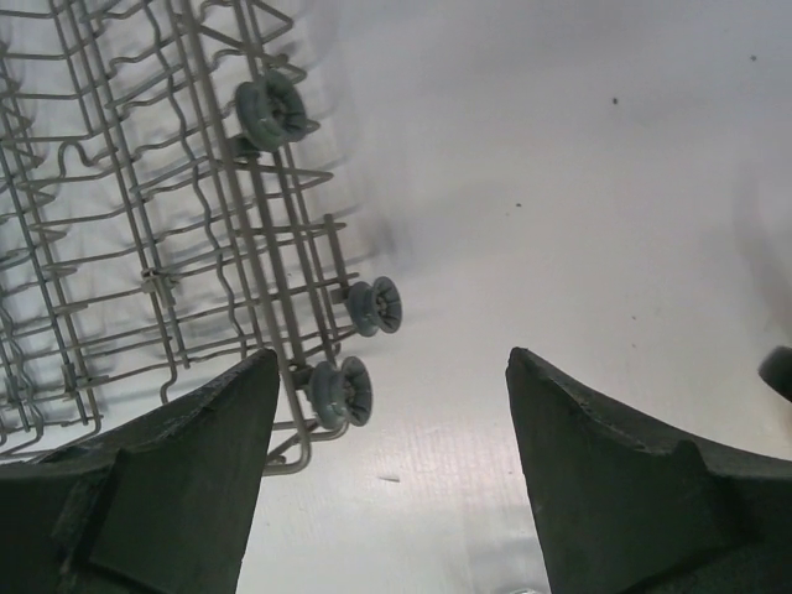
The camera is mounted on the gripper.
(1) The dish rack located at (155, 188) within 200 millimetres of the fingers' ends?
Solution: no
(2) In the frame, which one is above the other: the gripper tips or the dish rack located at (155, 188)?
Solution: the dish rack located at (155, 188)
